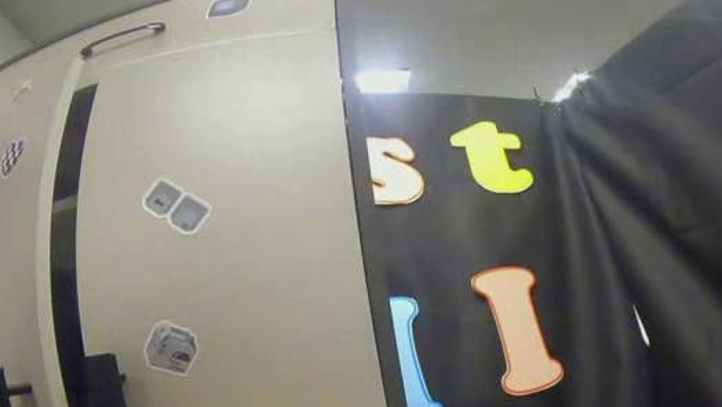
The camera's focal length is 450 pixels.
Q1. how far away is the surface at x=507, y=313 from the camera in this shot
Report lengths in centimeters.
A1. 83.5

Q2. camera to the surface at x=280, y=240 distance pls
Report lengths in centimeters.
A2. 34.9

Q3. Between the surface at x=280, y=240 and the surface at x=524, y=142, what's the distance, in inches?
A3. 39.8

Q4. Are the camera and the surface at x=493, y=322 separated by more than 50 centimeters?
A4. yep

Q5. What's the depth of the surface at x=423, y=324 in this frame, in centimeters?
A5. 80.1

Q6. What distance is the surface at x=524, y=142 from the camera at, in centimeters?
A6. 118.5

